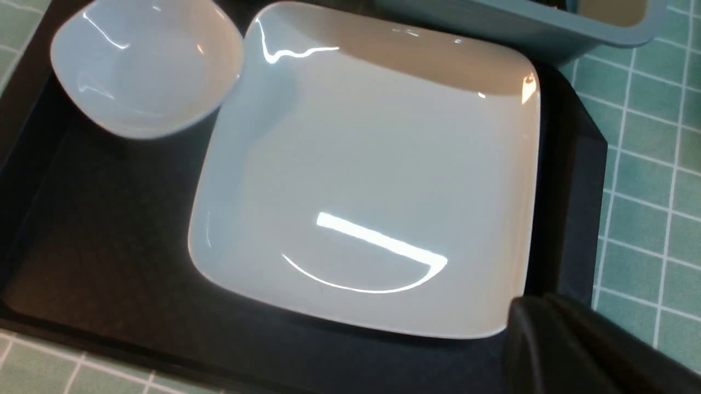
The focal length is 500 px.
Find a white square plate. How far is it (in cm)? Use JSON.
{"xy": [361, 220], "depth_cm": 37.1}
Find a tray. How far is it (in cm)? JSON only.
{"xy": [105, 291], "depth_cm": 34.1}
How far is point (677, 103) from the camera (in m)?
0.44
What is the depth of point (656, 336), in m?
0.37
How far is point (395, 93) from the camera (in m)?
0.41
